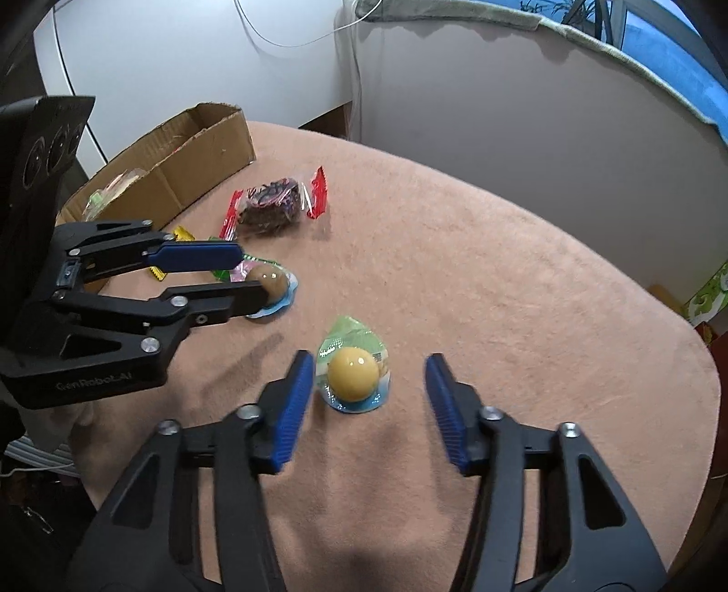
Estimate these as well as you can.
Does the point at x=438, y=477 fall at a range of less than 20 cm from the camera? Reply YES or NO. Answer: YES
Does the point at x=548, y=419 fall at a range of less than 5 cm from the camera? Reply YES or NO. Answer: NO
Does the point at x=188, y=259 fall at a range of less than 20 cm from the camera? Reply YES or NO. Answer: YES
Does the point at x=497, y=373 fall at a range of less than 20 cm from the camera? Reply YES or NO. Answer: YES
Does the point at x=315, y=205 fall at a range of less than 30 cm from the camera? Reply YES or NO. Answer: YES
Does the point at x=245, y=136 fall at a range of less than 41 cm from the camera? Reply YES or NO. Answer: YES
